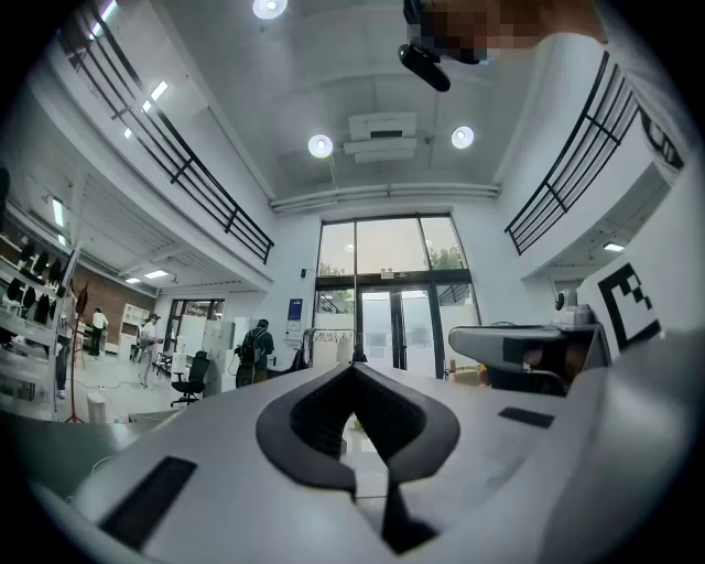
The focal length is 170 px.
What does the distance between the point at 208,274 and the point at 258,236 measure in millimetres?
1600

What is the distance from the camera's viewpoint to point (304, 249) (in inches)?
159.09

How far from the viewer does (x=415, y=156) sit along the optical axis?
376.0 centimetres

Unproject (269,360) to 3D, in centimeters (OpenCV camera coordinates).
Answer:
(-168.6, 163.2, 302.5)

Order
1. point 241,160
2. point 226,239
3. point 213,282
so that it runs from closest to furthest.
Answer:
1. point 226,239
2. point 241,160
3. point 213,282

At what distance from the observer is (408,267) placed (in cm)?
377.4

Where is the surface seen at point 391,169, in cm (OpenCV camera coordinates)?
(113.1, -319.0, 414.0)

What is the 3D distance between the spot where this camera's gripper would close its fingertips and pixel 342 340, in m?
3.183

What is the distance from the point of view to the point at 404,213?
435.8 cm

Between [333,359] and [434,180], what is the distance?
17.633ft

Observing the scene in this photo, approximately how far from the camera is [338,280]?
382.8 centimetres

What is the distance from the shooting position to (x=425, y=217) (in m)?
4.313

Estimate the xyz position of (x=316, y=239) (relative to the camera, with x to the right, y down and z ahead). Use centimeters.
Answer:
(-89.2, -106.6, 412.6)

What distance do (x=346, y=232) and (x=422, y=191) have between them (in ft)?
7.702

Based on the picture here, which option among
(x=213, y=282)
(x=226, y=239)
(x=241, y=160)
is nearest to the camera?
(x=226, y=239)

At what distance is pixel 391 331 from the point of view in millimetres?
3306

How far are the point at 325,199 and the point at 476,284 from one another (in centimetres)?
429.8

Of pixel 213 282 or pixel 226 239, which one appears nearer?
pixel 226 239

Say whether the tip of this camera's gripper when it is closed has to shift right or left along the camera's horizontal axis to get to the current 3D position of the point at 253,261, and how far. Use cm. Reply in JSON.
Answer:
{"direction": "left", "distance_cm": 200.6}

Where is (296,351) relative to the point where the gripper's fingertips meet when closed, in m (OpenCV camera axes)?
(-1.088, 1.342, 2.944)

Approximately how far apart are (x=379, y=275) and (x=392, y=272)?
0.314 meters

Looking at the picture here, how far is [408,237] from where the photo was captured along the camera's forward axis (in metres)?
4.122

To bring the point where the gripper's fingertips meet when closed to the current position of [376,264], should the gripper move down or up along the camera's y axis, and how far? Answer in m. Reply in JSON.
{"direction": "up", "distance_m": 0.443}

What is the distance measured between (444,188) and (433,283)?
269.4cm

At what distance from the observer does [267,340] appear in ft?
8.381

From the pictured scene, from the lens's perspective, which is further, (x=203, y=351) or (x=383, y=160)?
(x=383, y=160)

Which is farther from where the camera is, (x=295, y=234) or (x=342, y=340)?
(x=295, y=234)
